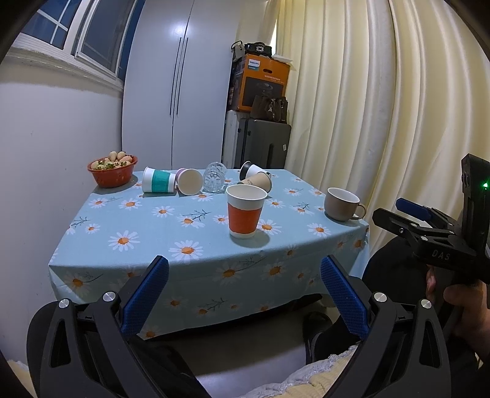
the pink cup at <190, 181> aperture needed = 79 millimetres
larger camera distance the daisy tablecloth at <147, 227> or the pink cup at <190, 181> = the pink cup
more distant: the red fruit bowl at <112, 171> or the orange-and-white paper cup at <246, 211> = the red fruit bowl
